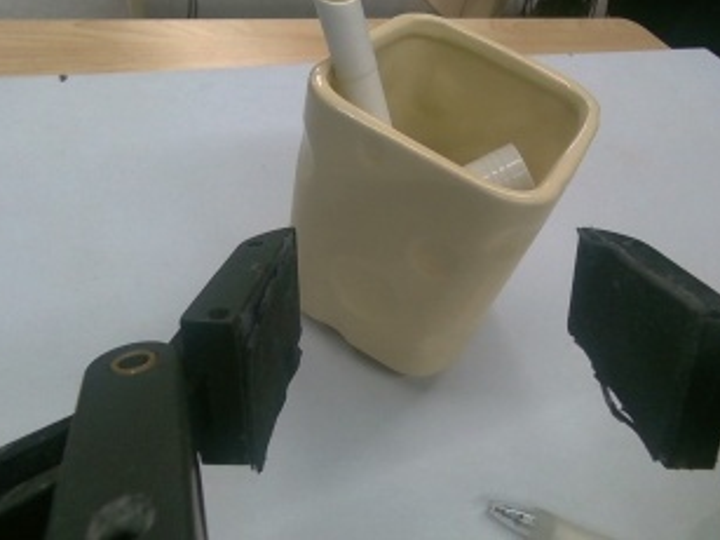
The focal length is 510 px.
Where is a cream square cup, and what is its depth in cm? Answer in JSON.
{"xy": [416, 233], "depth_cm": 15.3}
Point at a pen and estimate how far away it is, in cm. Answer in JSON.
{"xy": [514, 517], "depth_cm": 18.8}
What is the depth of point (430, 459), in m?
0.196
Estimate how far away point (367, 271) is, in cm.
17.5
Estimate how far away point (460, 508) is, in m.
0.187
